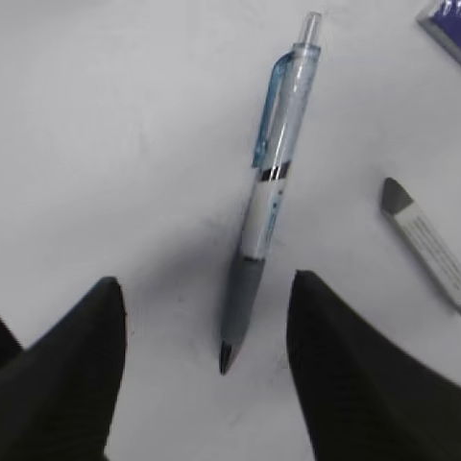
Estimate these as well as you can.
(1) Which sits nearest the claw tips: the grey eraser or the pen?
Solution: pen
